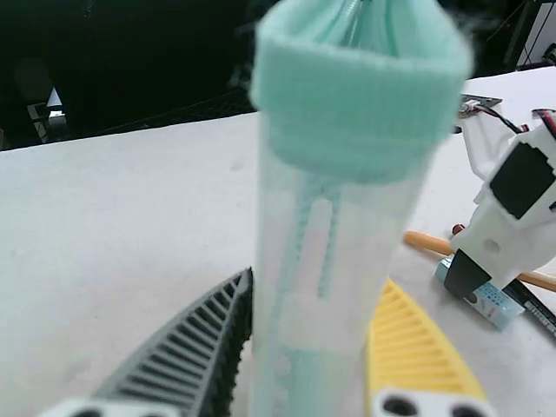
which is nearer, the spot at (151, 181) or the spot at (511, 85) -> The spot at (151, 181), by the look of it.
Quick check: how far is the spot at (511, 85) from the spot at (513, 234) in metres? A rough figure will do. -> Around 0.49 m, point to point.
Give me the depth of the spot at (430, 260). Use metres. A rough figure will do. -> Depth: 0.32 m.
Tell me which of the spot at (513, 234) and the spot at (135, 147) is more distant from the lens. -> The spot at (135, 147), it's more distant.
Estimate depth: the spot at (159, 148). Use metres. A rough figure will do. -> I'd say 0.45 m.
